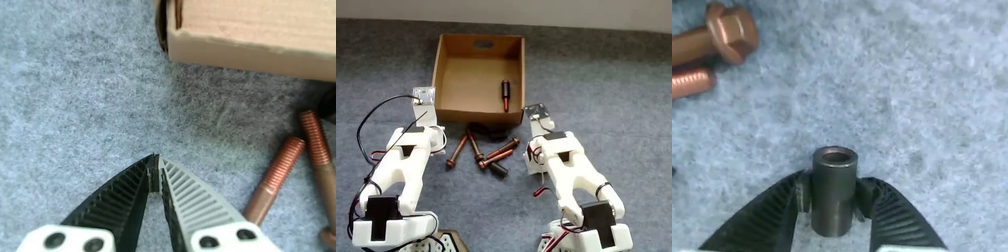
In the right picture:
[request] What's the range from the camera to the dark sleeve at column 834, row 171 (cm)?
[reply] 10.5 cm
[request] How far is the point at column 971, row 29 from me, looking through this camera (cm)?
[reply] 10.3 cm
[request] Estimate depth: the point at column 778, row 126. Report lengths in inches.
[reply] 4.7 in
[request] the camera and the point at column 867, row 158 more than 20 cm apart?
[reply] No
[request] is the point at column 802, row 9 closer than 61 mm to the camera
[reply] No
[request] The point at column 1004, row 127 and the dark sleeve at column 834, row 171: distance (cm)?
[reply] 7.7 cm
